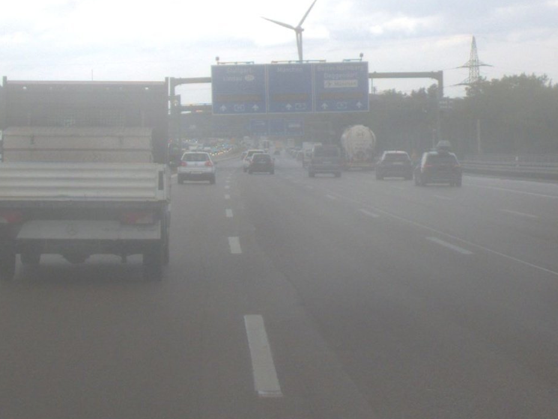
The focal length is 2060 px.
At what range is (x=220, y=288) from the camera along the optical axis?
71.1 ft

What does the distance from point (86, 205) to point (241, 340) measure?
17.4 feet

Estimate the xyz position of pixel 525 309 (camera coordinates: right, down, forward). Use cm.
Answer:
(228, 91, 1905)

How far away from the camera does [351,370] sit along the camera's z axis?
44.9 feet

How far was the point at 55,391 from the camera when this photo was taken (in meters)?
12.6

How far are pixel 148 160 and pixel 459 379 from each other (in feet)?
26.7

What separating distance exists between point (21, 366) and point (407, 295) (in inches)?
296

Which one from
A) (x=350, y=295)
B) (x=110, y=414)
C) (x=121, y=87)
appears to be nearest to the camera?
(x=110, y=414)

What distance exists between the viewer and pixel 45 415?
38.4ft

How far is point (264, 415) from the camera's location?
11807 millimetres

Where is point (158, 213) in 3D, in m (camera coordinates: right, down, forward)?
(-1.24, 0.04, 21.12)

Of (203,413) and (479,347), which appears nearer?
(203,413)

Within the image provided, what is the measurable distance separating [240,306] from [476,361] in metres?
4.98

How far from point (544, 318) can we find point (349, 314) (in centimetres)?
172

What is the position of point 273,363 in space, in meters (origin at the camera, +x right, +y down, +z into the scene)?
(-0.04, 1.06, 14.27)

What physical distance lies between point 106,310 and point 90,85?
212 inches

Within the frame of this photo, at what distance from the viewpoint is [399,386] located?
13.1 m

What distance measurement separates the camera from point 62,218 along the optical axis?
23675 millimetres

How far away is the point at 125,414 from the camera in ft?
38.0

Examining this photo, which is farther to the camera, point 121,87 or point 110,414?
point 121,87

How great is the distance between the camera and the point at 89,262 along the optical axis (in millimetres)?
22135

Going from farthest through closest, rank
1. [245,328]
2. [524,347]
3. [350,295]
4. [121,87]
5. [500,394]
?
[121,87] → [350,295] → [245,328] → [524,347] → [500,394]

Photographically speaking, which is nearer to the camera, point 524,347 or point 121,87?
point 524,347
